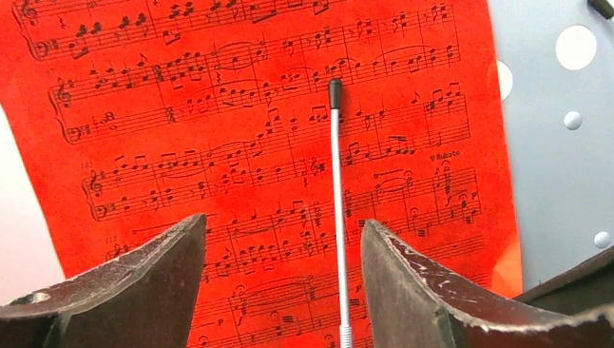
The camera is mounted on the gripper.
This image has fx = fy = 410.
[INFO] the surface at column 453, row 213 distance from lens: 7.9 in
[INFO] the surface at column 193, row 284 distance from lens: 5.2 in
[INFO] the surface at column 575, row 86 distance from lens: 7.7 in
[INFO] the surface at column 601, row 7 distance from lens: 7.3 in
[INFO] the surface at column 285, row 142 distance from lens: 7.4 in
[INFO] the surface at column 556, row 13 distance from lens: 7.5 in
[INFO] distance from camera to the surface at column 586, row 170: 8.0 in
